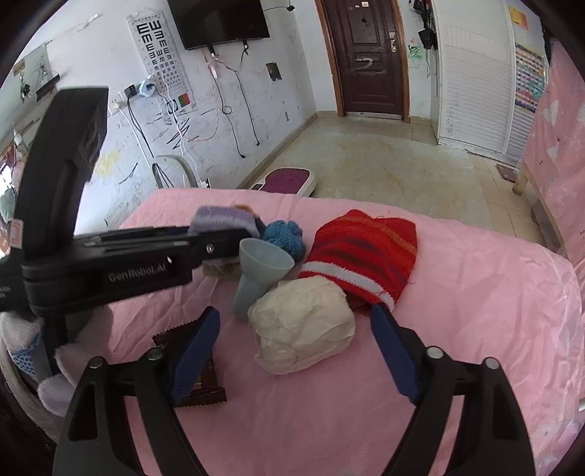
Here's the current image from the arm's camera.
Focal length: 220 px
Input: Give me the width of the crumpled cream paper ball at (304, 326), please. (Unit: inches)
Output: 2.0 inches
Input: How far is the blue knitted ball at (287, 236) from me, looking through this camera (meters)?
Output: 0.151 meters
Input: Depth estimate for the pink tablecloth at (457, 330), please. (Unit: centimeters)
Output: 10.2 centimeters
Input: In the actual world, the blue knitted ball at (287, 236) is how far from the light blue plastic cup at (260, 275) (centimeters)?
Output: 3.7 centimeters
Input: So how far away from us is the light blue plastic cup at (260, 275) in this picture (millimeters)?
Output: 127 millimeters
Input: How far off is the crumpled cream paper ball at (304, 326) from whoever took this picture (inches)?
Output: 3.9 inches
